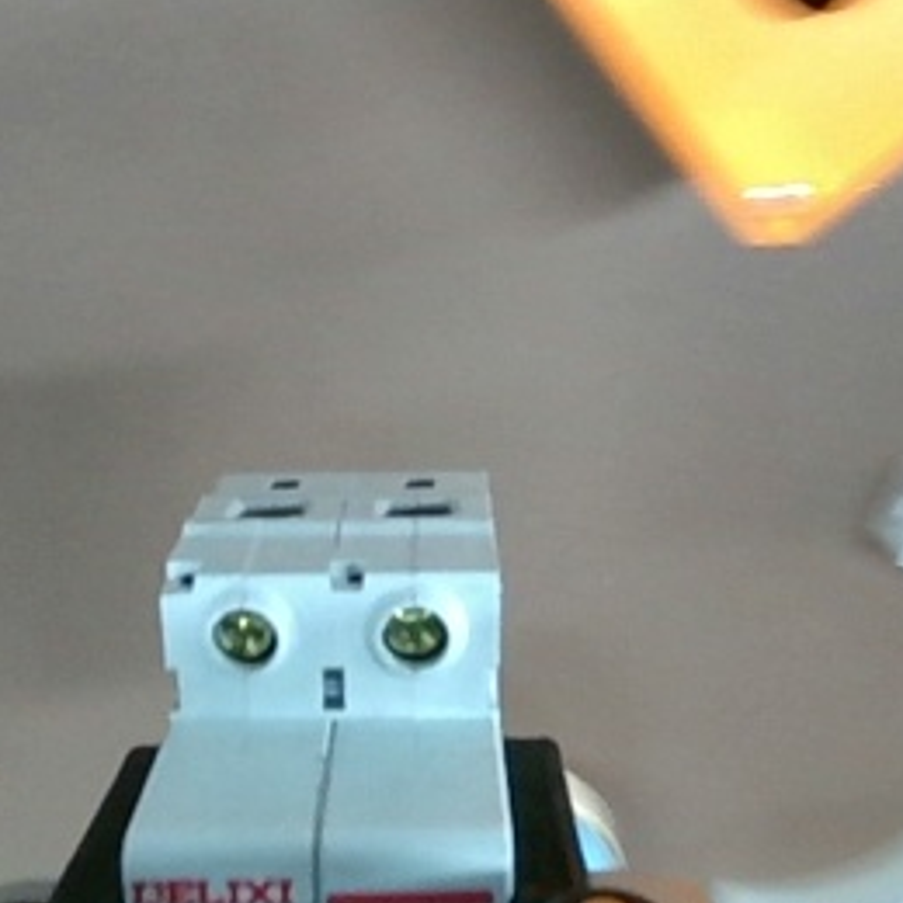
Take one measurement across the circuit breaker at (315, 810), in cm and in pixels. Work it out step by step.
Physical span ~ 3.6 cm
Edges: (137, 810), (512, 810)
Span in the image = 512 - 137 = 375 px
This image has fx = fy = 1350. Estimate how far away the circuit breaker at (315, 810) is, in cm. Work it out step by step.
Distance from the camera = focal length * physical span / span in the image = 1350 * 3.6 / 375 = 13.0 cm
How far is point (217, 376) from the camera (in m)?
0.31
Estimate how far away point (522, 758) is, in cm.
15.1
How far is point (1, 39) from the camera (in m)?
0.28
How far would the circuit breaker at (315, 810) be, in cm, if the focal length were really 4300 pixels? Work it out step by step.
Distance from the camera = focal length * physical span / span in the image = 4300 * 3.6 / 375 = 41.3 cm
